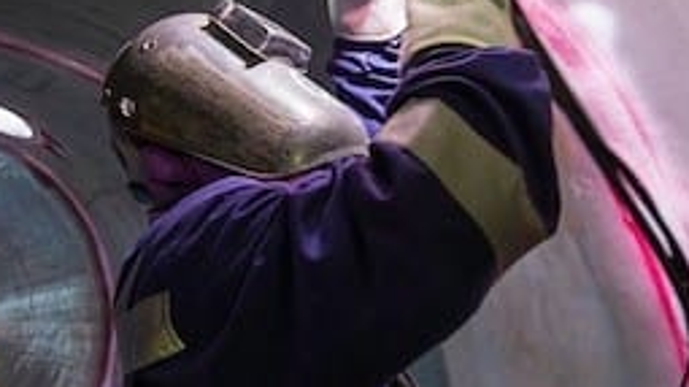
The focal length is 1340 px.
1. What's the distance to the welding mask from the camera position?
Its depth is about 1.67 m.
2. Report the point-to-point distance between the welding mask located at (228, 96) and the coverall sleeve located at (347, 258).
I get 0.42 m.
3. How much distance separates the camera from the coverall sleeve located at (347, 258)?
Approximately 1.30 m.
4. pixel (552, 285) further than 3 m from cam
No
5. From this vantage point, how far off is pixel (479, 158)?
1.29 m, roughly.
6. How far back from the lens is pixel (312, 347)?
About 1.30 m from the camera.
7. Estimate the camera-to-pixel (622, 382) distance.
Its depth is about 1.80 m.
